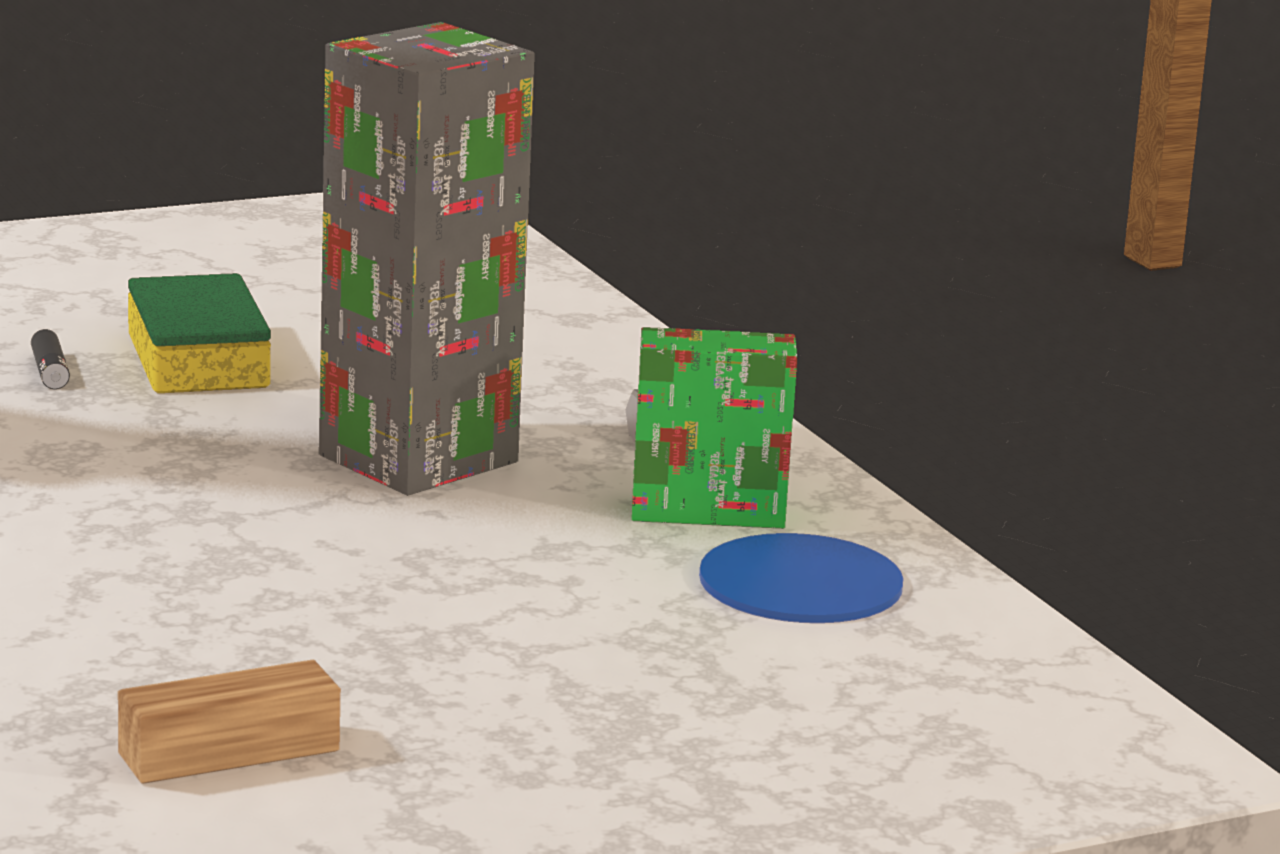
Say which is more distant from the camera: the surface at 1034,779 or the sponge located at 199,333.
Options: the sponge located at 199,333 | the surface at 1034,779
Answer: the sponge located at 199,333
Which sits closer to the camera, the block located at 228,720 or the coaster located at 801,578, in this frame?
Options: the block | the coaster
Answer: the block
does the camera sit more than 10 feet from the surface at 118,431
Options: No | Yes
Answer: No
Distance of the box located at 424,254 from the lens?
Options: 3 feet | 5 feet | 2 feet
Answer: 5 feet
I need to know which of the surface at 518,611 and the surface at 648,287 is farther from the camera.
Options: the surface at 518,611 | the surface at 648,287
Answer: the surface at 648,287
